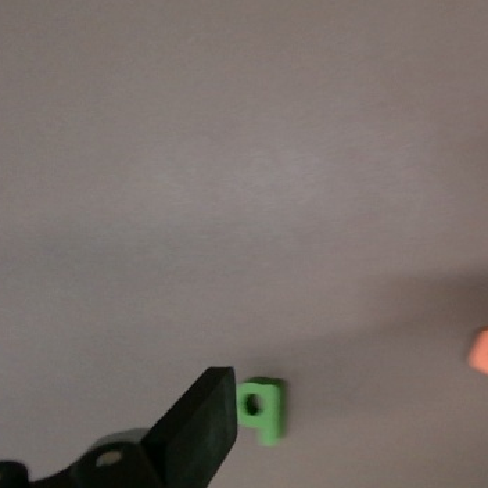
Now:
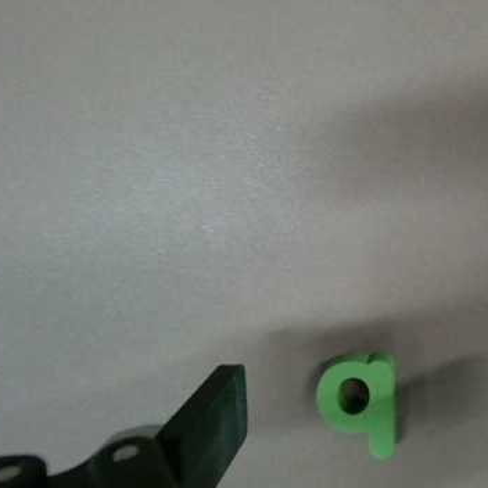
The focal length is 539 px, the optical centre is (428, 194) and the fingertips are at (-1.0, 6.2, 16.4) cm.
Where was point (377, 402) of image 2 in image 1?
[270, 410]
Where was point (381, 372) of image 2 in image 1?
[274, 392]
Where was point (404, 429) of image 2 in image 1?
[287, 429]
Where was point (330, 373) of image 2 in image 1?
[241, 387]
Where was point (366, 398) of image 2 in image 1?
[265, 406]
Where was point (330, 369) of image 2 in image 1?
[241, 385]
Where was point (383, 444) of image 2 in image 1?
[270, 437]
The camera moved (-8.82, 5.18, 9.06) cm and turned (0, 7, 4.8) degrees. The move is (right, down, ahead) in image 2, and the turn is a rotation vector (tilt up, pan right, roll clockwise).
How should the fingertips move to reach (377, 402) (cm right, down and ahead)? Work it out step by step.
In image 1: (270, 410)
Lens distortion: small
With the camera's turn undone = (270, 410) rotated by (0, -7, -4.8) degrees = (215, 435)
Parallax in x = 215 − 377 = -162 px
Pixels from centre = 215 − 428 = -213 px
Depth = (focal length × move right − pixels from centre × move ahead) ÷ parallax = (539 × (-8.82) − (-213) × 9.06) ÷ (-162) = (-4753.98 − (-1929.78)) ÷ (-162) = -2824.2 ÷ (-162) = 17.4 cm
Right of the camera = (x − centre x) × depth ÷ focal length = (377 − 428) × 17.4 ÷ 539 = -1.6 cm
Down from the camera = (y − centre y) × depth ÷ focal length = (402 − 194) × 17.4 ÷ 539 = 6.7 cm
Offset = (right, down, depth) − fingertips = (-1.6, 6.7, 17.4) − (-1.0, 6.2, 16.4) = (-0.6, 0.5, 1.0) cm
Between the fingers? maybe
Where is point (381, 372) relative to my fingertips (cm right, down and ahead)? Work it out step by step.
In image 1: (274, 392)
Lens distortion: small
With the camera's turn undone = (274, 392) rotated by (0, -7, -4.8) degrees = (218, 416)
Parallax in x = 218 − 381 = -163 px
Pixels from centre = 218 − 428 = -210 px
Depth = (focal length × move right − pixels from centre × move ahead) ÷ parallax = (539 × (-8.82) − (-210) × 9.06) ÷ (-163) = (-4753.98 − (-1902.6)) ÷ (-163) = -2851.38 ÷ (-163) = 17.5 cm
Right of the camera = (x − centre x) × depth ÷ focal length = (381 − 428) × 17.5 ÷ 539 = -1.5 cm
Down from the camera = (y − centre y) × depth ÷ focal length = (372 − 194) × 17.5 ÷ 539 = 5.8 cm
Offset = (right, down, depth) − fingertips = (-1.5, 5.8, 17.5) − (-1.0, 6.2, 16.4) = (-0.5, -0.4, 1.1) cm
Between the fingers? maybe
